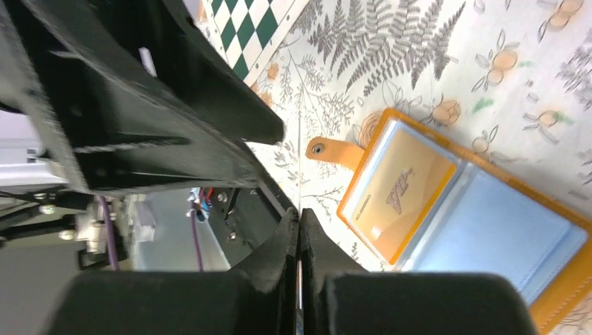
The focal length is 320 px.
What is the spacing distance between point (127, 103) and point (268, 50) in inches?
10.74

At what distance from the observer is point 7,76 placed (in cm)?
13.2

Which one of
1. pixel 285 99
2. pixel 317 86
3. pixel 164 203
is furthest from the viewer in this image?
pixel 164 203

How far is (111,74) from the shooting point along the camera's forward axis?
122 millimetres

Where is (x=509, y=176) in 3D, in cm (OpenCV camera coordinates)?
(12.1, 0.5, 17.8)

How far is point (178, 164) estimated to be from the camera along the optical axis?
0.493 ft

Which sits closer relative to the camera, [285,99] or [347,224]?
[347,224]

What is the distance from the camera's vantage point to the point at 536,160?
0.568 ft

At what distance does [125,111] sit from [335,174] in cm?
19.1

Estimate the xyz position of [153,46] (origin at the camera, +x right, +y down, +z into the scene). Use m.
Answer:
(-0.076, -0.065, 0.174)

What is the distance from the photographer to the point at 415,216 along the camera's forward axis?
21.6 centimetres

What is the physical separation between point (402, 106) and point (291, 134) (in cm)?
13.6

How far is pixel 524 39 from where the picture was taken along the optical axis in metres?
0.180

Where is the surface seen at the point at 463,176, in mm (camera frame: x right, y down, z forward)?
(103, 5, 194)

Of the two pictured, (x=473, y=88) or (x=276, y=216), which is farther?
(x=276, y=216)

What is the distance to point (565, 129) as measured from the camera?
6.44 inches

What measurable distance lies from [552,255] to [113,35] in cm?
23.9

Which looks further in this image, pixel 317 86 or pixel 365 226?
pixel 317 86

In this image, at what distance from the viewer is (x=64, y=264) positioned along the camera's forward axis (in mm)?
1904

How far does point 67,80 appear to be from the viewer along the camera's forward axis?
129mm

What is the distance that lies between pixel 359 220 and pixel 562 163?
135 mm

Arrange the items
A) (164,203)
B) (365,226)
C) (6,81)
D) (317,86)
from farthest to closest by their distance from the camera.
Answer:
(164,203) → (317,86) → (365,226) → (6,81)

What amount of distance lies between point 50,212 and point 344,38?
1344 millimetres
